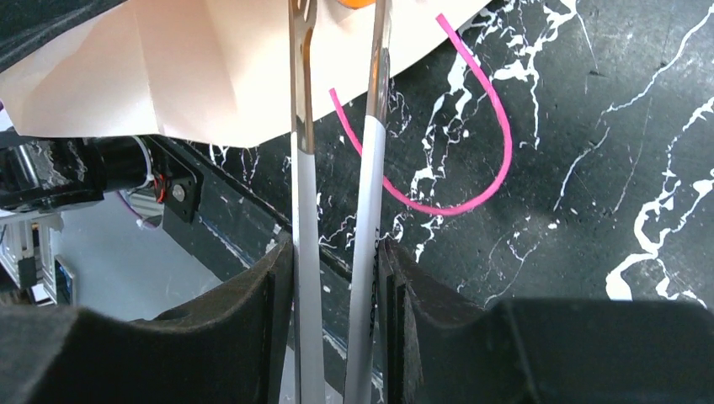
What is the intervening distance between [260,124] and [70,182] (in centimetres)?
25.1

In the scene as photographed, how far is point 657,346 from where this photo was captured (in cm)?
3.2

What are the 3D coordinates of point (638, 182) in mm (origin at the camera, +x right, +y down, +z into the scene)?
(152, -13, 195)

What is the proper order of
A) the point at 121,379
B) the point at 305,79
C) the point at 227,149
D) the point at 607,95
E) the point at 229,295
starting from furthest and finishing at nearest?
the point at 227,149 > the point at 607,95 > the point at 305,79 > the point at 229,295 > the point at 121,379

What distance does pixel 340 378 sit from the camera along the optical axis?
1.160ft

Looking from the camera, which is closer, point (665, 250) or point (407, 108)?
point (665, 250)

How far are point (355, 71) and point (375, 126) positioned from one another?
13.2 cm

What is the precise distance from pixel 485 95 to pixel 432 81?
0.119ft

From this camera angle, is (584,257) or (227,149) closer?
(584,257)

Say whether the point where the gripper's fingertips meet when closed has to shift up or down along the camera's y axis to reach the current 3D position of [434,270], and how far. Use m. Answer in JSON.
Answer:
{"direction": "down", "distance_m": 0.031}

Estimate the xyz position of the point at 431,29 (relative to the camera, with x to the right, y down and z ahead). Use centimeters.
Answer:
(4.7, -11.1, 22.9)

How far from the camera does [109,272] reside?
603 mm

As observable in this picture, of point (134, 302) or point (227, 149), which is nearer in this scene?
point (227, 149)

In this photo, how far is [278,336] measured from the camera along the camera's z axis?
104mm

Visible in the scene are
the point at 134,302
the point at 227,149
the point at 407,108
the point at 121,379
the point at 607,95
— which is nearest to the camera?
the point at 121,379

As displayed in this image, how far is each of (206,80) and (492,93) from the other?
16.8 centimetres

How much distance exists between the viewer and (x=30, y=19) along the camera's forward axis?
0.12 metres

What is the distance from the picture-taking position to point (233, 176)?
37.0cm

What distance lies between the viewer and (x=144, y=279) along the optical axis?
539 mm

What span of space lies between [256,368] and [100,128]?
0.16 metres

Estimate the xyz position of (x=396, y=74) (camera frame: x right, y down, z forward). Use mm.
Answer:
(27, -90, 251)

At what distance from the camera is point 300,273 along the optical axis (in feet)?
0.45

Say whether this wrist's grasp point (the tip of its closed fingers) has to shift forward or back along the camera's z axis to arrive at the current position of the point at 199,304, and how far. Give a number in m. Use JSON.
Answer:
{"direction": "back", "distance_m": 0.068}

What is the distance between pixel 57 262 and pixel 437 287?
86.9 centimetres

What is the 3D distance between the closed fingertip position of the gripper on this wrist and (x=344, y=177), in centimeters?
15.3

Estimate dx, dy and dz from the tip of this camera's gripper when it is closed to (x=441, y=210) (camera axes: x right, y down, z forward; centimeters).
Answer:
(6.8, -1.4, 11.0)

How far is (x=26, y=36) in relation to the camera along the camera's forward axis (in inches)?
4.94
